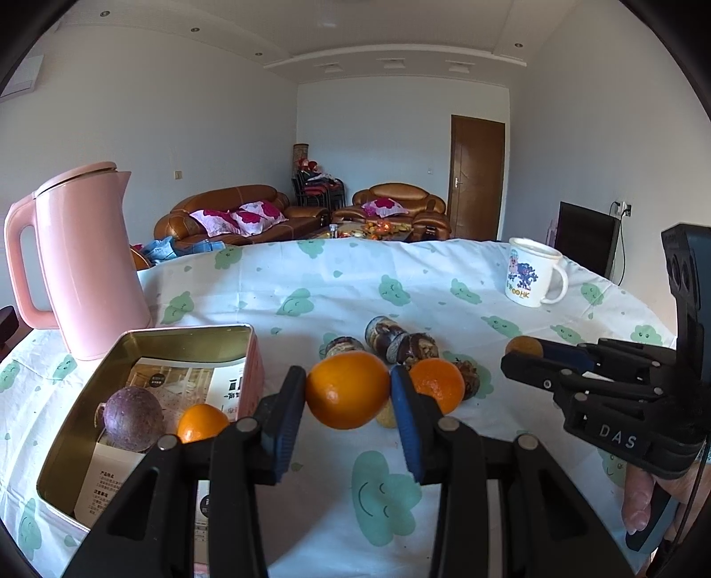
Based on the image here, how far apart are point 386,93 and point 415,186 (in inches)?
67.55

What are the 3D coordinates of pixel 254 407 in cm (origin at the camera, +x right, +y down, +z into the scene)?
(-6.7, 7.4, 17.8)

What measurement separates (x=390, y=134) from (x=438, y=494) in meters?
4.55

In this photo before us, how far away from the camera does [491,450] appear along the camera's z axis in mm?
66

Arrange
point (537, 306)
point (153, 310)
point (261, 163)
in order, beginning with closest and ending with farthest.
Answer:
point (153, 310) < point (537, 306) < point (261, 163)

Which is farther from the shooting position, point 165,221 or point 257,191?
point 257,191

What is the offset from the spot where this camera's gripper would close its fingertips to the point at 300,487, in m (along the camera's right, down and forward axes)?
(-0.030, 0.082, 0.013)

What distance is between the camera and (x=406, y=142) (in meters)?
3.65

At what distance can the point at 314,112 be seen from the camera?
3796 mm

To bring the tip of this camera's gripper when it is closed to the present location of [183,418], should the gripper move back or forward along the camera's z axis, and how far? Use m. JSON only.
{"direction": "forward", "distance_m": 0.019}

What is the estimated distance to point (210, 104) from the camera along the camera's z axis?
7.351ft

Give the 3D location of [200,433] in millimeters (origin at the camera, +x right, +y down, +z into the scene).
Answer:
(-96, 85, 144)

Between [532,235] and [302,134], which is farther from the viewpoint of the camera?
[302,134]

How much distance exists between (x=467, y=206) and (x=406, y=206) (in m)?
1.16

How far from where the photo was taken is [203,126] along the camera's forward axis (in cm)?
228.3

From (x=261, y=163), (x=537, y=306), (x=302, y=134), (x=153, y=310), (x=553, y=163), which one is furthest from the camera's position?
(x=302, y=134)

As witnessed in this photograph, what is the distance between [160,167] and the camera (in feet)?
6.42

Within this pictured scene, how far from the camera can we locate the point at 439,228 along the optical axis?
315.4 centimetres

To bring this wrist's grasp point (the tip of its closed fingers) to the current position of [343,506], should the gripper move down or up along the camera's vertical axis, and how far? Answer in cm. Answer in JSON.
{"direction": "down", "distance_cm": 8.8}

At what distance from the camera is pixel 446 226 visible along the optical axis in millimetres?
3166

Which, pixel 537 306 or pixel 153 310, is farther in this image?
pixel 537 306

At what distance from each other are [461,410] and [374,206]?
347.3 cm

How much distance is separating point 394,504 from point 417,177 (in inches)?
173.26

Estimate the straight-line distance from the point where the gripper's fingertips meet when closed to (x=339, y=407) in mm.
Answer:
28

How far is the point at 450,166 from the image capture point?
3638 millimetres

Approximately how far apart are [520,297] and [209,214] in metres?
2.51

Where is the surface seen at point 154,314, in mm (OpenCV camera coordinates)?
(-282, 14, 324)
